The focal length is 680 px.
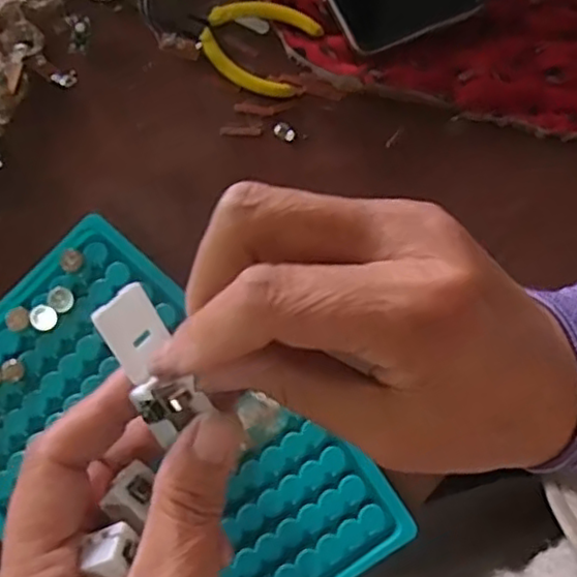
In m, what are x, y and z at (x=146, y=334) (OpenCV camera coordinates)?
(-0.045, 0.015, 0.218)

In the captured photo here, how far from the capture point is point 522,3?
379mm

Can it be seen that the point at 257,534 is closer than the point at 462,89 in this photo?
Yes

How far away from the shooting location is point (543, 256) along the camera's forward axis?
374 millimetres

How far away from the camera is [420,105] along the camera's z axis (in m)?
0.368

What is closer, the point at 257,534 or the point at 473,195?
the point at 257,534

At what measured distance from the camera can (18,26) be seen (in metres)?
0.390

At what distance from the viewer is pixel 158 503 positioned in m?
0.205

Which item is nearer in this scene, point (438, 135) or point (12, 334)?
point (12, 334)

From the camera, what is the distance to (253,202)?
182 millimetres

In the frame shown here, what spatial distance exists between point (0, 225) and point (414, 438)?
26.6 cm

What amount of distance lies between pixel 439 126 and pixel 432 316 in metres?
0.228

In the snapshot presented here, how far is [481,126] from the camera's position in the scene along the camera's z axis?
14.43 inches

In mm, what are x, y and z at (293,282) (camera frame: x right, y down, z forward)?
(1, -1, 174)

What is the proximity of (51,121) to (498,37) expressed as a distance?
0.826 feet

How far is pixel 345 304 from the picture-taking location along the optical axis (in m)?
0.167

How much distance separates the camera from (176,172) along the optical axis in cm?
37.4

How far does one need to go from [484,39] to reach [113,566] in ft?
1.055

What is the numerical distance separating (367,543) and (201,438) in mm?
137

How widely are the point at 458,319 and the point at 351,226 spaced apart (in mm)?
37

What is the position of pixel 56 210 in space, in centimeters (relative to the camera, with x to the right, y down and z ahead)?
(-12.5, -4.2, 36.7)

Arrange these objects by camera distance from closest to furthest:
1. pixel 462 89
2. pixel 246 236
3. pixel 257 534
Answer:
pixel 246 236 → pixel 257 534 → pixel 462 89

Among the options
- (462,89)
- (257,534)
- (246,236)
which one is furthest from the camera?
(462,89)
